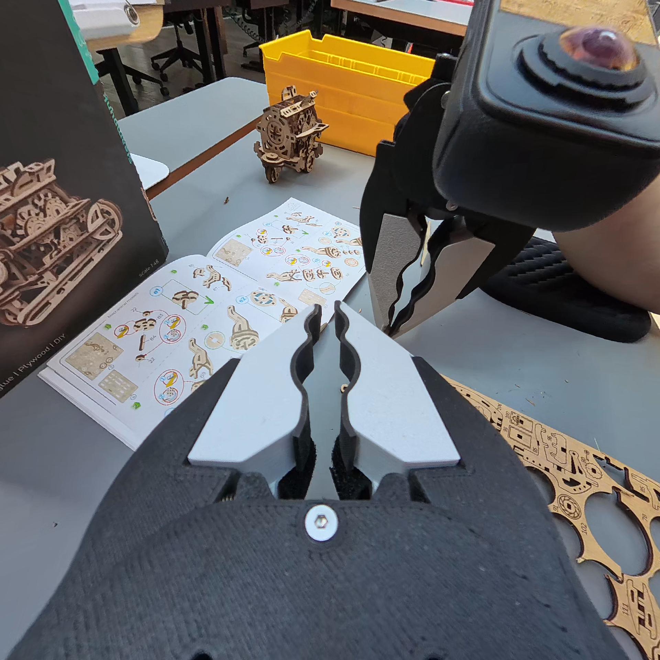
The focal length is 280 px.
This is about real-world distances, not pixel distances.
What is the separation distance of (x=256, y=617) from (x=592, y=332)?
0.365 metres

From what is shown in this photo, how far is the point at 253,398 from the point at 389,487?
1.71 inches

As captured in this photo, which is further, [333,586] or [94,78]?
[94,78]

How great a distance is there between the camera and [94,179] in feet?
0.586

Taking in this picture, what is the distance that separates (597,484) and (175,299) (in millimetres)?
326

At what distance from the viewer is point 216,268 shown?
253 mm

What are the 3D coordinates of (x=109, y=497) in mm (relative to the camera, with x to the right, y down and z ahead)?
(-46, 35, 58)

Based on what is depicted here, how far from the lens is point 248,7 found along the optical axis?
7.332 feet

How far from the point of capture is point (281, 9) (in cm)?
306.6

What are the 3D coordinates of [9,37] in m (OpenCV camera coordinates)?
(-0.144, -0.131, 0.124)

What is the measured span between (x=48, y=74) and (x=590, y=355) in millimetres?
436

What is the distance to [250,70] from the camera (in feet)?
10.623

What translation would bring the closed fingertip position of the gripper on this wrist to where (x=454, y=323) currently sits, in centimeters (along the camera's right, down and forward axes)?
(12.0, 0.8, 11.3)

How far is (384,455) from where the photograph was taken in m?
0.066

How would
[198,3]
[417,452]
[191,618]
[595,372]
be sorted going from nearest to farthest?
[191,618]
[417,452]
[595,372]
[198,3]

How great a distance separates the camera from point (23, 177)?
14.6cm

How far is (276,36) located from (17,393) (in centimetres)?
462.8

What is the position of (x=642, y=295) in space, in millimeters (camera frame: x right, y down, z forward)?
(299, -33, 265)

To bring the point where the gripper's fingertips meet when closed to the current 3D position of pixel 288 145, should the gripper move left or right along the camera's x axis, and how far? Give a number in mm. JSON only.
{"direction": "left", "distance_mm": 52}

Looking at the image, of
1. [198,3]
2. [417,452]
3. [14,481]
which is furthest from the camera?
[198,3]

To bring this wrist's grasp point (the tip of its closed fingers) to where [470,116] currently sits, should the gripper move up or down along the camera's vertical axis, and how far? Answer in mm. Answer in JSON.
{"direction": "up", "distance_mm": 27}

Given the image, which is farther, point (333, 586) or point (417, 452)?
point (417, 452)

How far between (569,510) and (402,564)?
0.199 meters

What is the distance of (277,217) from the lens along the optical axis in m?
0.328

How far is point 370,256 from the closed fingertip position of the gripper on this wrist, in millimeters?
46

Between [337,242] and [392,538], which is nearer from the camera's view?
[392,538]

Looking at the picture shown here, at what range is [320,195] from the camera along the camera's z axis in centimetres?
37.3
